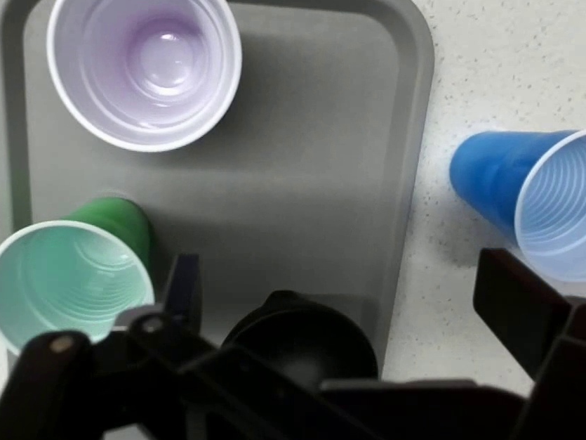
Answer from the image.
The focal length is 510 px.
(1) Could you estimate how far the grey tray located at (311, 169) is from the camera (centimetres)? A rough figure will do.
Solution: approximately 39 centimetres
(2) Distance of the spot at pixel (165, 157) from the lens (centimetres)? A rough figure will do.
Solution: approximately 37 centimetres
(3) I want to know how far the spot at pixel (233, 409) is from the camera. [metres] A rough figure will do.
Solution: approximately 0.08 metres
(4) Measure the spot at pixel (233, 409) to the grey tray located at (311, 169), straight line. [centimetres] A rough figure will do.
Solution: approximately 32 centimetres
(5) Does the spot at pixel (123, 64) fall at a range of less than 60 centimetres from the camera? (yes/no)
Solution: yes
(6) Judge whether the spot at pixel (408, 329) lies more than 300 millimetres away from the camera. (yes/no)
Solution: yes
